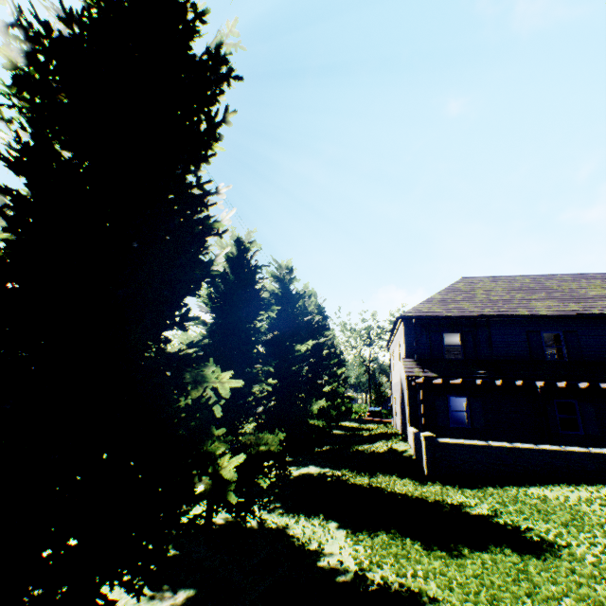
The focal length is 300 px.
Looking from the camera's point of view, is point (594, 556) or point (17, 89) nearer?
point (17, 89)

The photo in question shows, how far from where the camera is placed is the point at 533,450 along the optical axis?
1084 cm

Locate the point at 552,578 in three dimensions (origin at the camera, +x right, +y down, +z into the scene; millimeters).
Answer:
(4265, 4702, 5180)

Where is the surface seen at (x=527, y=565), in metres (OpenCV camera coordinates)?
(4.10, 4.79, 5.53)

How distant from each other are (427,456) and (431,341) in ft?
24.5

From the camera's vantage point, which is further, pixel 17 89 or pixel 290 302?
pixel 290 302

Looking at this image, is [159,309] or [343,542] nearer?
[159,309]

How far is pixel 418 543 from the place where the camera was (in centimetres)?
681

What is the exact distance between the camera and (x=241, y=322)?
953 cm

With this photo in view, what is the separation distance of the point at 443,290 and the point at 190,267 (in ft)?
66.2

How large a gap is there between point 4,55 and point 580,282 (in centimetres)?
2763

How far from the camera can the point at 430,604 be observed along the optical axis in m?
4.86

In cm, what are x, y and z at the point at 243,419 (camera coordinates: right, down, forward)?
(-189, 374, 968)

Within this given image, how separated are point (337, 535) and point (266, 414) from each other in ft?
22.3

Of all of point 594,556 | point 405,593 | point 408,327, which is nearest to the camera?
point 405,593

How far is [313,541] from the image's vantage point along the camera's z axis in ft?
25.6

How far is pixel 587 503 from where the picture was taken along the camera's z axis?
27.6 feet

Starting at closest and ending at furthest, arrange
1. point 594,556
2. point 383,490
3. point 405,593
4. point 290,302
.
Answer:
1. point 405,593
2. point 594,556
3. point 383,490
4. point 290,302

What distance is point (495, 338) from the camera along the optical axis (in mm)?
16781

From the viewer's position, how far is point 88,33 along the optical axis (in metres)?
5.27

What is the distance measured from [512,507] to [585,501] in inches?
82.5

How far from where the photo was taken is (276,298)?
15.6m

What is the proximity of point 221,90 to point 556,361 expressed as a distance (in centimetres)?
1932
